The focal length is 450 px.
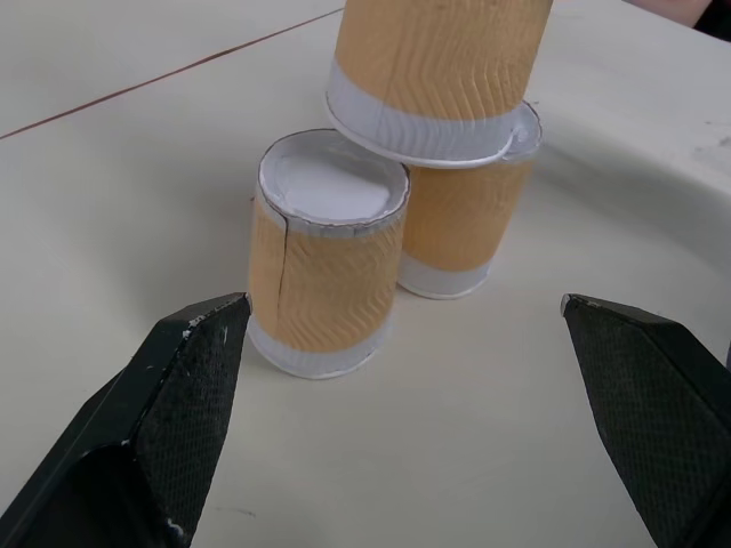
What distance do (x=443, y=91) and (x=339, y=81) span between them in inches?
1.48

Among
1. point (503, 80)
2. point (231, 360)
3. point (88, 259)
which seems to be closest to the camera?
point (231, 360)

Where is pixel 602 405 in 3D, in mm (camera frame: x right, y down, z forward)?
(46, 25, 86)

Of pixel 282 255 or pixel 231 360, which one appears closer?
pixel 231 360

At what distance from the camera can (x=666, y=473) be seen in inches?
2.65

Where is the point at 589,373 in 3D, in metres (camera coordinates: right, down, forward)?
(0.046, 0.020, 0.091)

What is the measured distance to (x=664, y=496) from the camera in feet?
0.222

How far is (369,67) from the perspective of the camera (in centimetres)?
14.6

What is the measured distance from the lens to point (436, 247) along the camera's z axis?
0.213 meters

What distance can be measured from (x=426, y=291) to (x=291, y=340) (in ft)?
0.266

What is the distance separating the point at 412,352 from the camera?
8.41 inches

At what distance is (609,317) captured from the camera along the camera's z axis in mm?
84

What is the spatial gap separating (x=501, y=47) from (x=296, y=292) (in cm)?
10.5

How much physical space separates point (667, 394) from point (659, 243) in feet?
0.888

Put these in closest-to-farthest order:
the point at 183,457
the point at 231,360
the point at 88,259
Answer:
1. the point at 183,457
2. the point at 231,360
3. the point at 88,259

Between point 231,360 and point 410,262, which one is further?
point 410,262

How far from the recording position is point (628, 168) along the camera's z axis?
340mm

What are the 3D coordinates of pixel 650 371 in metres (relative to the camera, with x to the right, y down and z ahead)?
(0.046, 0.016, 0.071)

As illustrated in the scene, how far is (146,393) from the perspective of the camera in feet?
0.199

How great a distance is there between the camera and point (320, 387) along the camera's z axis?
0.194 metres

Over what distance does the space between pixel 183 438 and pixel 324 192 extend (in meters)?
0.104

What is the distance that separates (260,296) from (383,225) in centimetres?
5.5

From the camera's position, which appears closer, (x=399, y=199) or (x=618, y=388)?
(x=618, y=388)
